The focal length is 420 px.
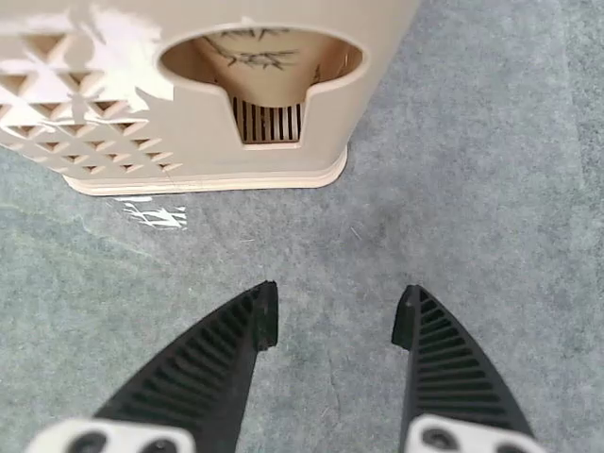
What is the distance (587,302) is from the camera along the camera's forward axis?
0.730ft

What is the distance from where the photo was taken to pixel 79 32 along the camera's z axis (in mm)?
88

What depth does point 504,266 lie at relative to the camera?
224mm

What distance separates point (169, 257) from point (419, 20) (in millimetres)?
194

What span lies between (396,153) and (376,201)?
3.0cm

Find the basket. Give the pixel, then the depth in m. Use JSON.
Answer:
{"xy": [217, 103], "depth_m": 0.126}

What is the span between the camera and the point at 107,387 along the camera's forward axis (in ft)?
0.67

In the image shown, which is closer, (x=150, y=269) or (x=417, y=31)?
(x=150, y=269)

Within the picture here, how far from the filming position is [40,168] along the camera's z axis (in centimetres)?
21.9

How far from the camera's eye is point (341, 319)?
0.21 meters

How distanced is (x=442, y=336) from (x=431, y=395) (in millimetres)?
22

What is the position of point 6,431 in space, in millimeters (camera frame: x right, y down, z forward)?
(-142, 96, 196)

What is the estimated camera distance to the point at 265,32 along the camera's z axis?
0.319 ft

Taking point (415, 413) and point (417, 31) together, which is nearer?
point (415, 413)

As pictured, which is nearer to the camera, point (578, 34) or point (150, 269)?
point (150, 269)

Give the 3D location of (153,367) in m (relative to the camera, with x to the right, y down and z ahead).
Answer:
(-0.033, 0.030, 0.090)

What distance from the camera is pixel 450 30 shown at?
0.814ft

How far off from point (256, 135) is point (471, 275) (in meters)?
0.14
